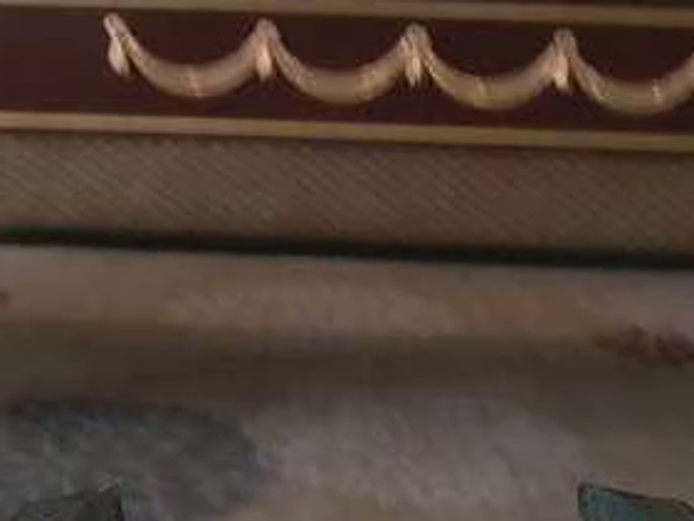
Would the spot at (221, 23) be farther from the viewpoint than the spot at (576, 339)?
no
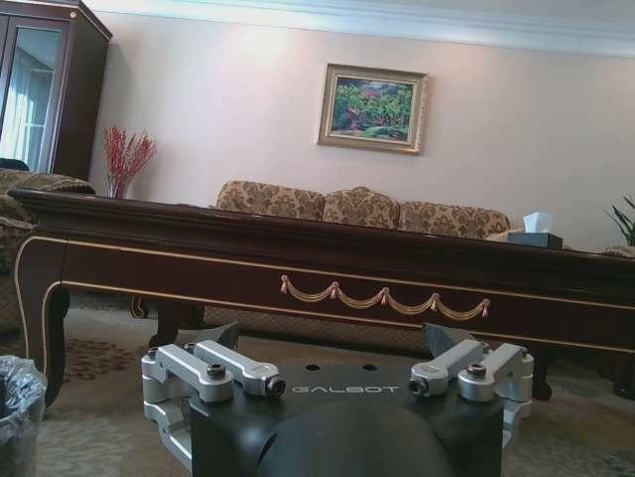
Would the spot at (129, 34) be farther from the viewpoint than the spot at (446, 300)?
yes
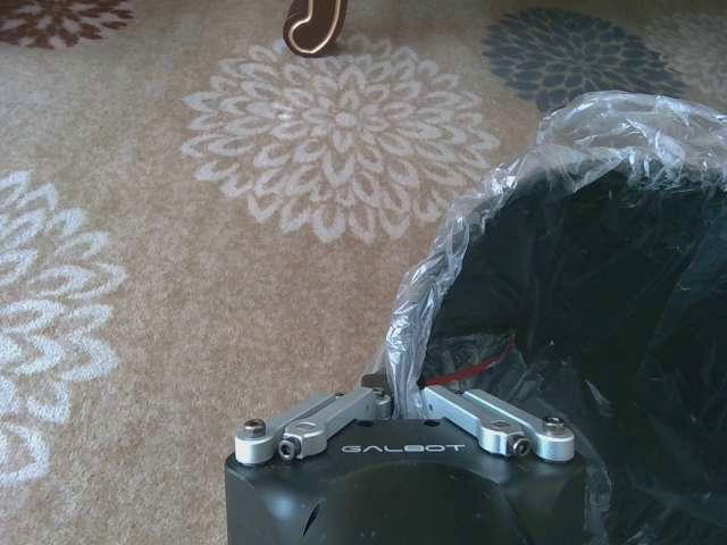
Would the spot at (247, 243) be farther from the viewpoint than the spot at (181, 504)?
yes
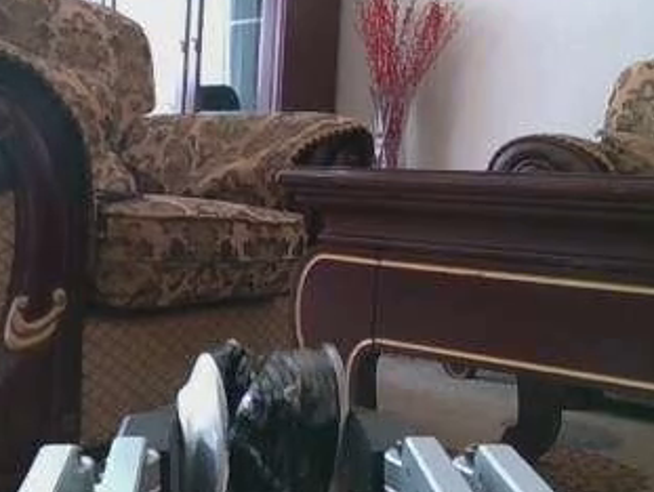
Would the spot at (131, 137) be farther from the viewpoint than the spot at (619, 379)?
yes
